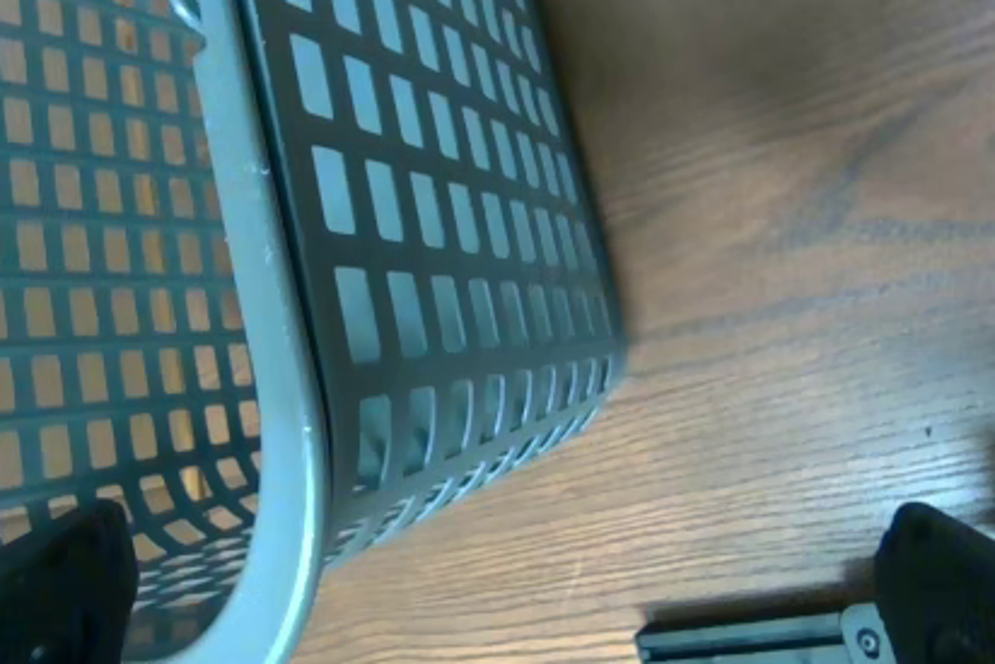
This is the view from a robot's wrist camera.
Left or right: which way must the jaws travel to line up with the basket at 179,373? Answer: Left!
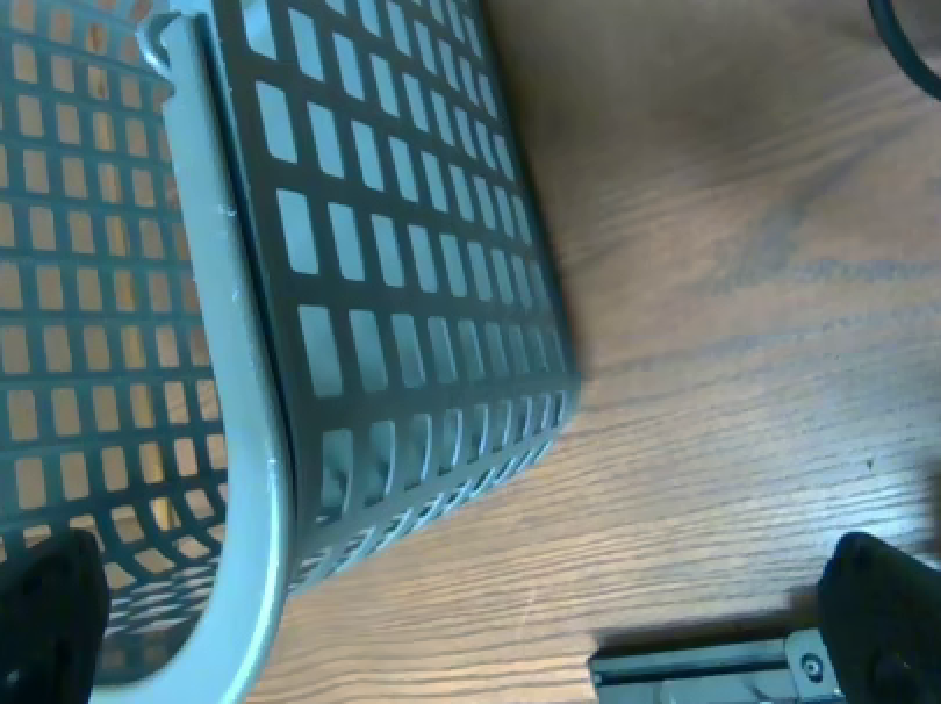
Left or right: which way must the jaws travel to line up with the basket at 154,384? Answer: Left!
